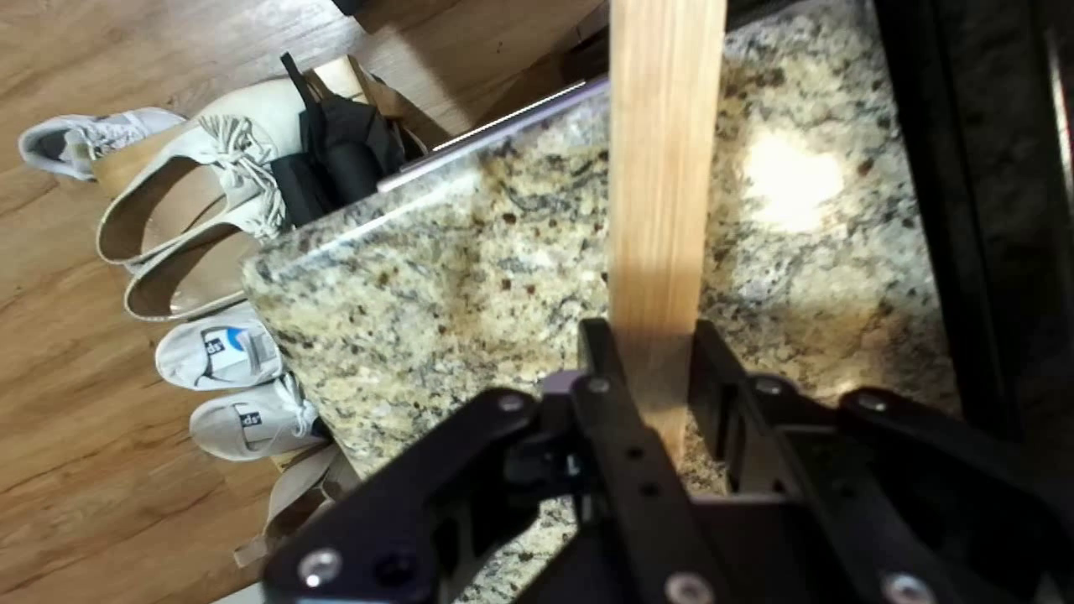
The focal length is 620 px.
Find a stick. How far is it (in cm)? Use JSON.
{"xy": [665, 30], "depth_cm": 13.3}
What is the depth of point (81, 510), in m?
1.163
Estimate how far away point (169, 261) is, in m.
0.601
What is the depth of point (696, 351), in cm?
16.3
